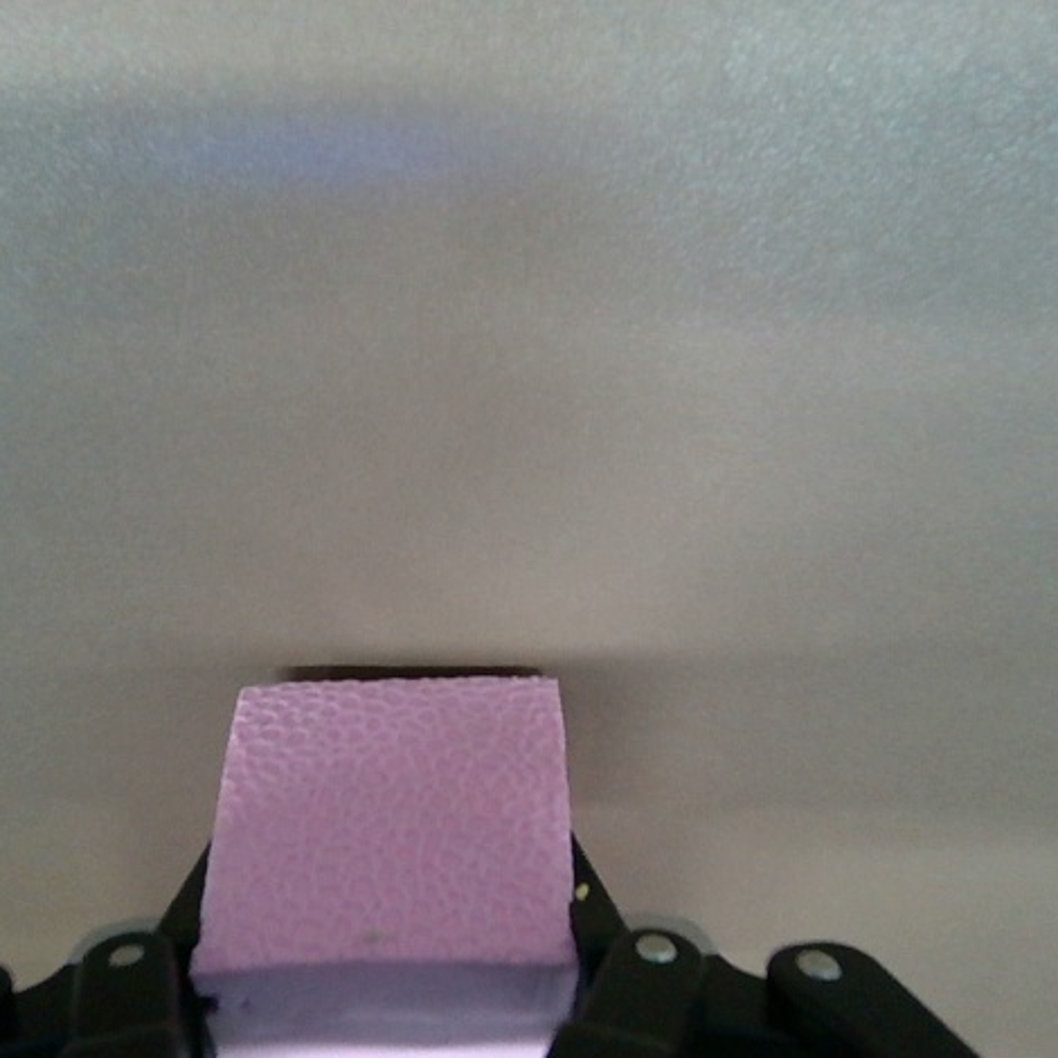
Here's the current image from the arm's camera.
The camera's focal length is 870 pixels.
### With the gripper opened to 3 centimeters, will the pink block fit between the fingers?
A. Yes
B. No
B

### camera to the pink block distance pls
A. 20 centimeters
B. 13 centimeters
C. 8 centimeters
B

